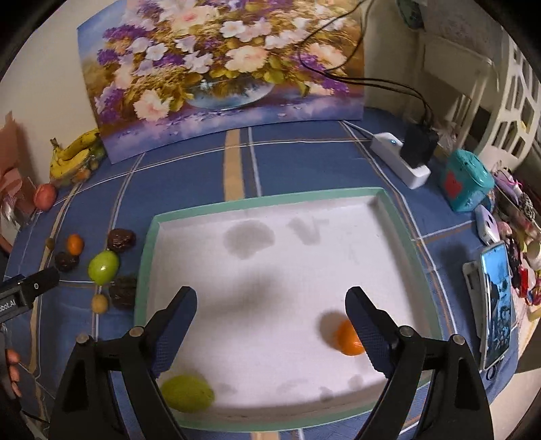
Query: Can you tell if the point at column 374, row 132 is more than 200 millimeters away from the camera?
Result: Yep
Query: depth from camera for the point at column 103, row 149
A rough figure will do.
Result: Its depth is about 376 millimeters.
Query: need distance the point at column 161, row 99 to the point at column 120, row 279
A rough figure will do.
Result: Approximately 333 millimeters.
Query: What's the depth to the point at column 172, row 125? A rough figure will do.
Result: I'd say 344 millimeters.
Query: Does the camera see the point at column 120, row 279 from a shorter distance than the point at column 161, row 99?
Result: Yep
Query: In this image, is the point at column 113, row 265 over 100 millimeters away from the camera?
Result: Yep
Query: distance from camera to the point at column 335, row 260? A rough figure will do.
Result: Maybe 214 millimeters.
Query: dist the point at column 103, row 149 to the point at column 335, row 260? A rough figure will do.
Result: About 581 millimeters.
